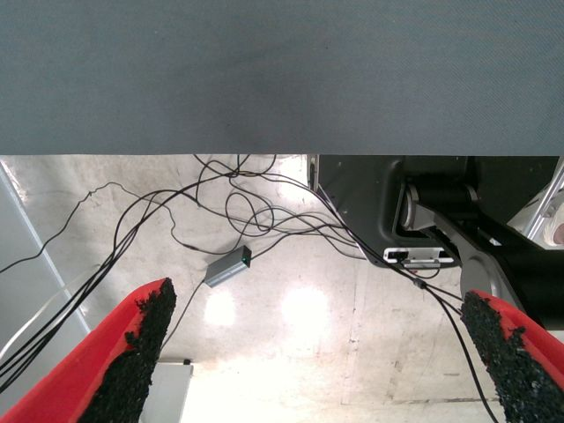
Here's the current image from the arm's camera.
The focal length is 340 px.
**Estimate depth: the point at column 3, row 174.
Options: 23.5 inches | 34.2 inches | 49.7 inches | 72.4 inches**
34.2 inches

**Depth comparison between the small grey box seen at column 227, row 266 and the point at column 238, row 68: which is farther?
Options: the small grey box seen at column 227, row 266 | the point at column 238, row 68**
the small grey box seen at column 227, row 266

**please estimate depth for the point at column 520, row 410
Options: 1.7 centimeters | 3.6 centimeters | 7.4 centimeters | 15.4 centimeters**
7.4 centimeters

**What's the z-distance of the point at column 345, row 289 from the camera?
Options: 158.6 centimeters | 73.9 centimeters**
158.6 centimeters

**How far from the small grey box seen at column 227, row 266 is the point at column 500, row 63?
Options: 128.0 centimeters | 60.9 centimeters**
128.0 centimeters

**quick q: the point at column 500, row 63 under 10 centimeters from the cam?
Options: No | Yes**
No

